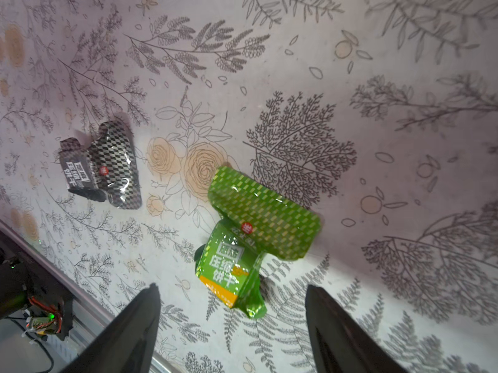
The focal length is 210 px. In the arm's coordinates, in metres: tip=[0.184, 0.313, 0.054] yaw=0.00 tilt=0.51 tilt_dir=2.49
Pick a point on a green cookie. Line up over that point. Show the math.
Green cookie: at (258, 232)
Where the gripper would land: (251, 270)
Offset right in the picture ≈ 0.002 m
Offset up in the picture ≈ 0.019 m
Picture right, in the arm's axes = (cos(yaw), sin(yaw)) = (cos(0.00), sin(0.00)) = (1.000, 0.000)
Picture up, in the arm's axes = (-sin(yaw), cos(yaw)) = (0.000, 1.000)
Move = offset right × picture right + offset up × picture up = 0.002 × (1.000, 0.000) + 0.019 × (0.000, 1.000) = (0.002, 0.019) m
Goal = tip + move = (0.184, 0.313) + (0.002, 0.019) = (0.186, 0.332) m
Length of the move = √(0.002² + 0.019²) = 0.019 m
Lined up before moving (within 0.02 m)? 0.019 < 0.02, so yes
